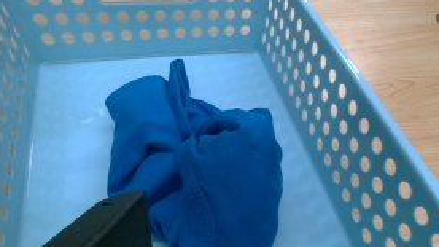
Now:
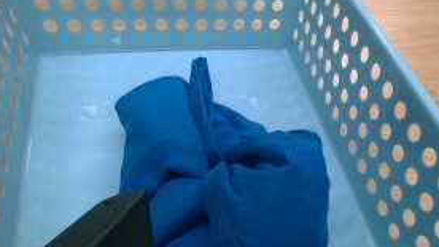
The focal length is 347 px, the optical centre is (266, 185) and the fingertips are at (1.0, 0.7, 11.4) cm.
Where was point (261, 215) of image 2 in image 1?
[220, 169]
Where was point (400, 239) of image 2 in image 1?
[350, 201]
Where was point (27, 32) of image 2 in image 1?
[28, 45]
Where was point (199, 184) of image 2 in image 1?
[174, 154]
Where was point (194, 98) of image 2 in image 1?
[171, 90]
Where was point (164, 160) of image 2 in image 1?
[145, 137]
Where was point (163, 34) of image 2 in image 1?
[146, 42]
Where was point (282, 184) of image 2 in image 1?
[235, 143]
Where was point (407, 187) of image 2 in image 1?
[352, 154]
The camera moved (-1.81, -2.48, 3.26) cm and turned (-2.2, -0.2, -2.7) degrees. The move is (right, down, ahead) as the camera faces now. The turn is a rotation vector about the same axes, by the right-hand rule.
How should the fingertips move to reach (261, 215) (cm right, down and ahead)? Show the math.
Match in image 1: (220, 169)
Lens distortion: small
With the camera's turn undone = (220, 169) rotated by (2.2, 0.2, 2.7) degrees = (222, 154)
Parallax in y = 154 - 215 = -61 px
Pixels from centre = 154 - 185 = -31 px
Depth = (focal length · move down - pixels from centre · move ahead) / parallax = (347 · (-2.48) - (-31) · 3.26) / (-61) = (-860.56 - (-101.06)) / (-61) = -759.5 / (-61) = 12.5 cm
Right of the camera = (x - centre x) · depth / focal length = (261 - 266) · 12.5 / 347 = -0.2 cm
Down from the camera = (y - centre y) · depth / focal length = (215 - 185) · 12.5 / 347 = 1.1 cm
From the fingertips = (right, down, depth) - fingertips = (-0.2, 1.1, 12.5) - (1.0, 0.7, 11.4) = (-1.2, 0.4, 1.1) cm
Would the fingertips close on that exact spot? maybe
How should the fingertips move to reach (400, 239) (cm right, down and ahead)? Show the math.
Match in image 1: (350, 201)
Lens distortion: small
With the camera's turn undone = (350, 201) rotated by (2.2, 0.2, 2.7) degrees = (351, 192)
Parallax in x = 351 - 400 = -49 px
Pixels from centre = 351 - 266 = 85 px
Depth = (focal length · move right - pixels from centre · move ahead) / parallax = (347 · (-1.81) - 85 · 3.26) / (-49) = (-628.07 - 277.1) / (-49) = -905.17 / (-49) = 18.5 cm
Right of the camera = (x - centre x) · depth / focal length = (400 - 266) · 18.5 / 347 = 7.1 cm
Down from the camera = (y - centre y) · depth / focal length = (239 - 185) · 18.5 / 347 = 2.9 cm
From the fingertips = (right, down, depth) - fingertips = (7.1, 2.9, 18.5) - (1.0, 0.7, 11.4) = (6.1, 2.2, 7.1) cm
Would the fingertips close on that exact spot? no
